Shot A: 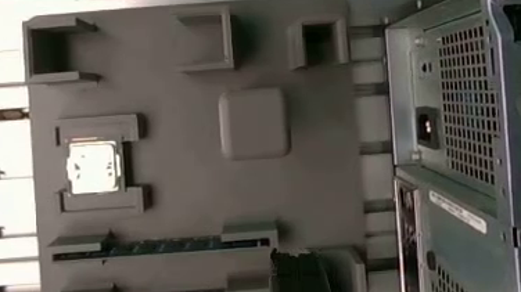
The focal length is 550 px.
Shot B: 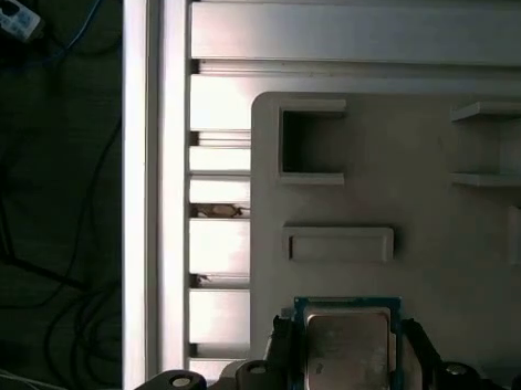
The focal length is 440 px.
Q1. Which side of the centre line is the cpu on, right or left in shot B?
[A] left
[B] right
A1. [B] right

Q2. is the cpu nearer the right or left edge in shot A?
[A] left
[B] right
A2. [A] left

